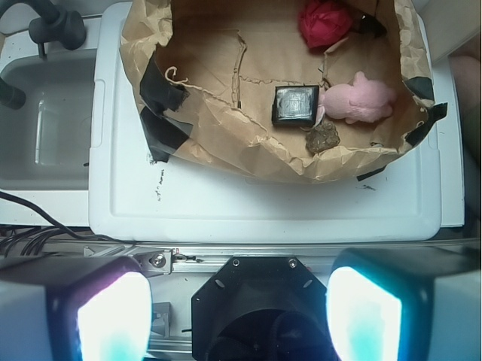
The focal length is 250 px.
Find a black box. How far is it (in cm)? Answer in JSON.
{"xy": [294, 104], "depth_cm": 26.8}
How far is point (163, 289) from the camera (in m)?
0.296
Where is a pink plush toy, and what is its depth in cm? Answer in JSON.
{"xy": [358, 100], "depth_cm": 25.2}
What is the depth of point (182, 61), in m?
0.302
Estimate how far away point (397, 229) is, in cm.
27.0
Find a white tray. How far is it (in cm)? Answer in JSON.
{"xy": [227, 204], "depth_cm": 29.2}
